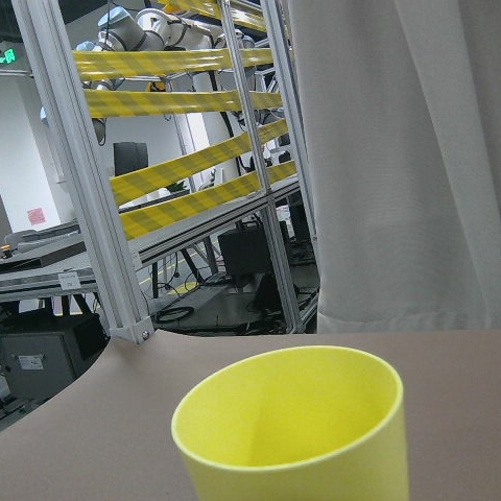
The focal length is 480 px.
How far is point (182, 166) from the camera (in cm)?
181.7
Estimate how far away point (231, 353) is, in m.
0.441
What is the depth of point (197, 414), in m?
0.181
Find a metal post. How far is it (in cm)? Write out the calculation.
Position in the image: (39, 16)
Opposite edges: (64, 175), (101, 164)
Size in pixels = sqrt((101 - 64)^2 + (175 - 164)^2) = 39 px
Real size: about 3.8 cm
Distance = focal length * real size / size in pixels = 480 * 3.8 / 39 = 46.8 cm
